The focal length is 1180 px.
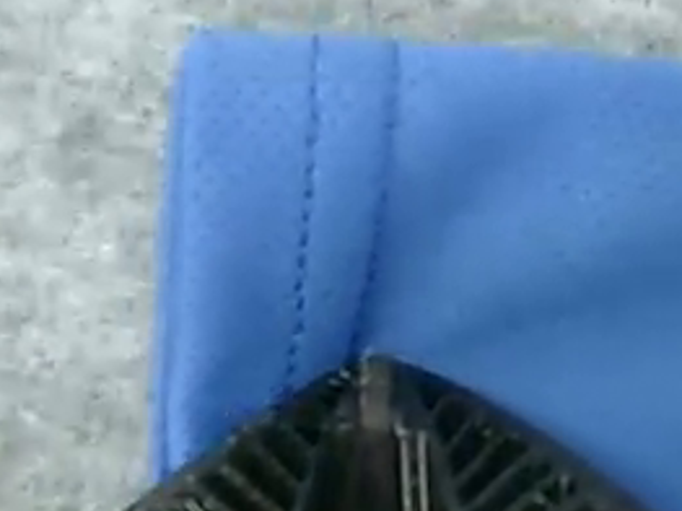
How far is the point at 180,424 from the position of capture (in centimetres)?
12.2

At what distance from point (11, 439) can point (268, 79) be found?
0.150ft

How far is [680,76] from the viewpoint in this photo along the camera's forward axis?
11.2 centimetres

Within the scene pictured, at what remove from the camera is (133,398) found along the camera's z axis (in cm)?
12.4

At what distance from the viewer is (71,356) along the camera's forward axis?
0.407ft

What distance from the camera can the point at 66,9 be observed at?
120mm

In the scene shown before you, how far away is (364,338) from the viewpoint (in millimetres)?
121

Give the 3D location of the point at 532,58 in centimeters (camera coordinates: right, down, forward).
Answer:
(1.9, -1.9, 11.3)

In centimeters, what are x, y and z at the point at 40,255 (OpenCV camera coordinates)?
(-3.0, 0.0, 12.3)

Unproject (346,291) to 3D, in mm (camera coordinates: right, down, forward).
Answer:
(1, 4, 118)

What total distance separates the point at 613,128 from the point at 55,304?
2.32 inches

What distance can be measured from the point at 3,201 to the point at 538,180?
5.4cm

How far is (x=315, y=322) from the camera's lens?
11.9 cm

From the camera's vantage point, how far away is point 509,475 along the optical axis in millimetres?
105

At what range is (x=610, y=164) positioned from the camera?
4.46 inches

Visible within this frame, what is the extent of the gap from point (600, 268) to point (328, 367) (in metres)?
0.029

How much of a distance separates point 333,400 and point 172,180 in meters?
0.027
